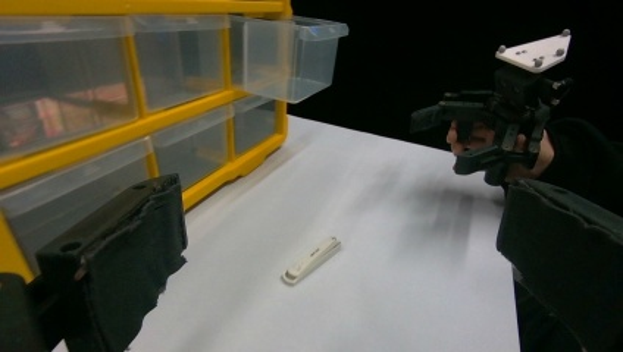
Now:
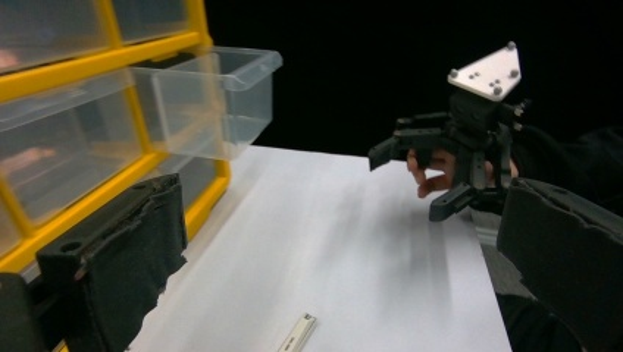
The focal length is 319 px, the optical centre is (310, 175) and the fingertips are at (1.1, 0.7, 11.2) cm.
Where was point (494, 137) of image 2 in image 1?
[532, 112]
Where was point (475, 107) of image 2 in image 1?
[516, 81]
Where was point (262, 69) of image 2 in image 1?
[331, 31]
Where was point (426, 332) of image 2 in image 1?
[436, 273]
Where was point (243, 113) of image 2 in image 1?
[308, 75]
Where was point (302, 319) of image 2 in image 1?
[329, 238]
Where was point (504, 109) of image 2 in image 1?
[545, 84]
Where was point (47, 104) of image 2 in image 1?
[172, 23]
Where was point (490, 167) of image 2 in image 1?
[522, 139]
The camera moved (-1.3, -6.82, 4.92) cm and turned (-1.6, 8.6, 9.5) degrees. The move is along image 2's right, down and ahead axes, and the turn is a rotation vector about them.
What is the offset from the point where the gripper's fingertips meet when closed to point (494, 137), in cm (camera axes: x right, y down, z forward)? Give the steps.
Same point in image 1: (532, 112)
Lens distortion: small
With the camera's turn undone = (532, 112) rotated by (1.6, -8.6, -9.5) degrees = (456, 79)
Disparity in y = 79 - 137 = -58 px
Pixels from centre = 79 - 175 = -96 px
Depth = (focal length * move down - pixels from centre * move ahead) / disparity = (319 * (-6.82) - (-96) * 4.92) / (-58) = (-2175.58 - (-472.32)) / (-58) = -1703.26 / (-58) = 29.4 cm
Right of the camera ~ 17.1 cm
Down from the camera ~ -3.6 cm
Offset = (right, down, depth) - fingertips = (17.1, -3.6, 29.4) - (1.1, 0.7, 11.2) = (16.0, -4.3, 18.2) cm
Would closing now pinch that exact spot? no
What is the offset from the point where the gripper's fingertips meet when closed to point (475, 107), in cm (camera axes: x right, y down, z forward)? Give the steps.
Same point in image 1: (516, 81)
Lens distortion: small
With the camera's turn undone = (516, 81) rotated by (1.6, -8.6, -9.5) degrees = (438, 52)
Disparity in y = 52 - 107 = -55 px
Pixels from centre = 52 - 175 = -123 px
Depth = (focal length * move down - pixels from centre * move ahead) / disparity = (319 * (-6.82) - (-123) * 4.92) / (-55) = (-2175.58 - (-605.16)) / (-55) = -1570.42 / (-55) = 28.6 cm
Right of the camera ~ 14.9 cm
Down from the camera ~ -6.2 cm
Offset = (right, down, depth) - fingertips = (14.9, -6.2, 28.6) - (1.1, 0.7, 11.2) = (13.8, -6.9, 17.4) cm
Would closing now pinch that exact spot? no
